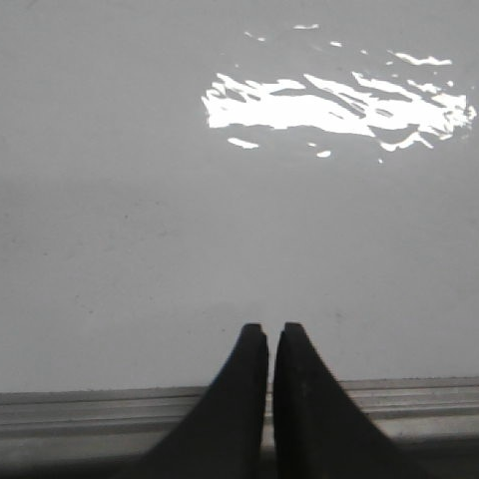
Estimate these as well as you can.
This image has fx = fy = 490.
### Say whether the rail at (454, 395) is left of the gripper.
No.

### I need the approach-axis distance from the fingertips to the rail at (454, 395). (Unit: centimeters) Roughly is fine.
3 centimeters.

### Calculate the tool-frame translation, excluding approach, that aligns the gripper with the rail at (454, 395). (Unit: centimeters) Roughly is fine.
6 centimeters to the right / 4 centimeters down.

